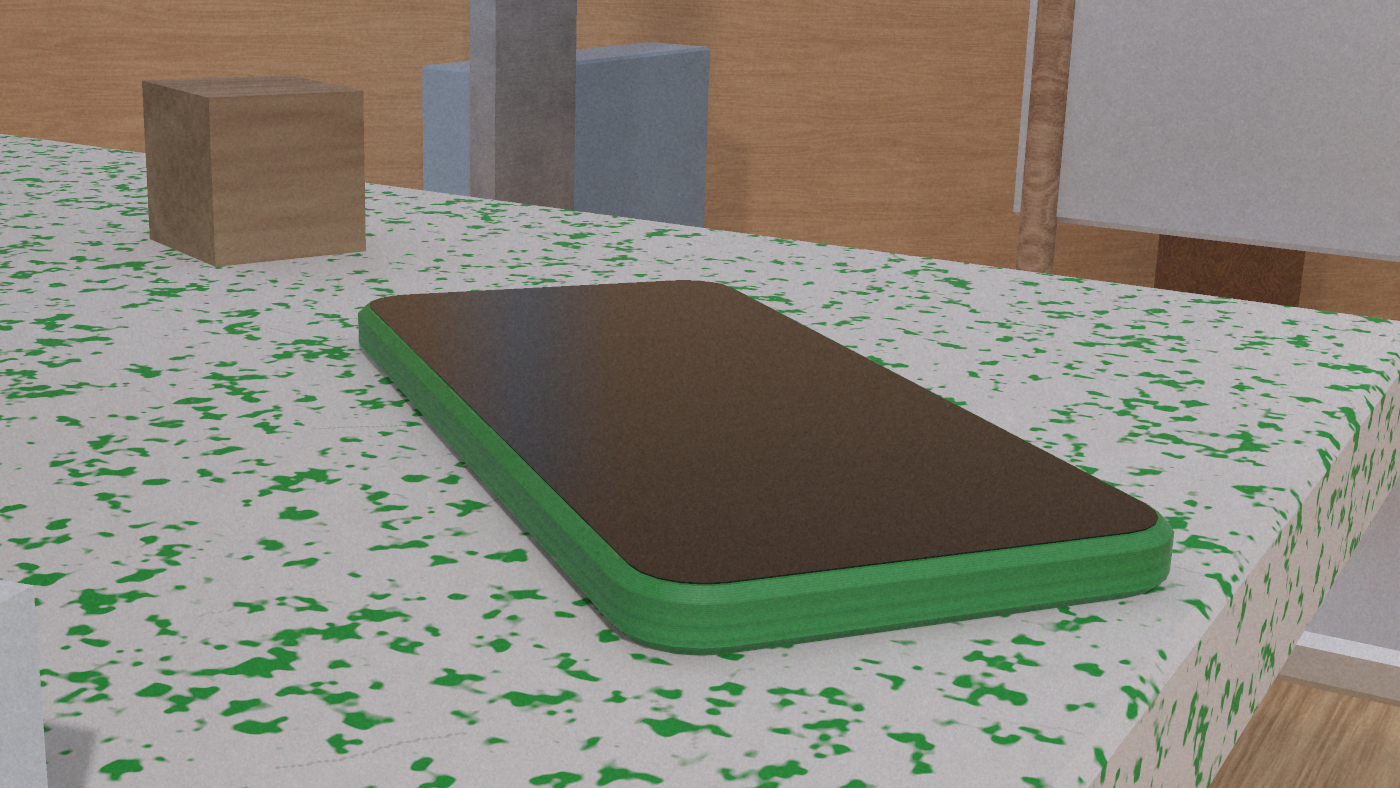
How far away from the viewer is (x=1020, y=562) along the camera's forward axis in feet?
0.668

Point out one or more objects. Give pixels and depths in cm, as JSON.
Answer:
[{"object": "phone", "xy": [749, 468], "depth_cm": 22.9}]

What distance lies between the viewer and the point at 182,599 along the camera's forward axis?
7.98 inches

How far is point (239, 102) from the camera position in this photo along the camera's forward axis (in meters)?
0.372

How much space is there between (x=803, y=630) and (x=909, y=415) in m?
0.068

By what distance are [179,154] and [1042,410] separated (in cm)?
19.9

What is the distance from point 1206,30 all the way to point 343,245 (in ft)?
3.255

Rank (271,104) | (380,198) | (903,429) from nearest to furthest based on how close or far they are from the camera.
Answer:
(903,429) < (271,104) < (380,198)

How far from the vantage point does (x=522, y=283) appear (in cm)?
37.1

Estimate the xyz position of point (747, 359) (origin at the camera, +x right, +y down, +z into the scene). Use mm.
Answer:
(8, -5, 283)

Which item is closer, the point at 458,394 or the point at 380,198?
the point at 458,394

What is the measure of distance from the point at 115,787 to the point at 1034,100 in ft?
4.004

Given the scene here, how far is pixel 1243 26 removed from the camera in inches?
49.01

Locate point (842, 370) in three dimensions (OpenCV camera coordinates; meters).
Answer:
(0.022, -0.004, 0.279)

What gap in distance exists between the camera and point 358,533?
0.225 metres

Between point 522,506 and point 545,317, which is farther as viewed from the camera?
point 545,317

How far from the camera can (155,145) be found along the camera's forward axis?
0.393 meters

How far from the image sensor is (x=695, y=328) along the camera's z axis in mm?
303
